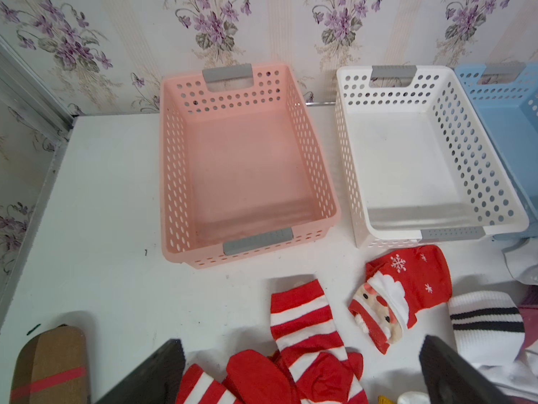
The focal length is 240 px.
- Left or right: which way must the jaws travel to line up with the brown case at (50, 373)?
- left
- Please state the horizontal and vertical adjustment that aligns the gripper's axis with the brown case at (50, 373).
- 26.5 centimeters left and 16.8 centimeters down
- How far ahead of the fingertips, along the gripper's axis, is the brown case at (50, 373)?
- around 9.3 centimeters
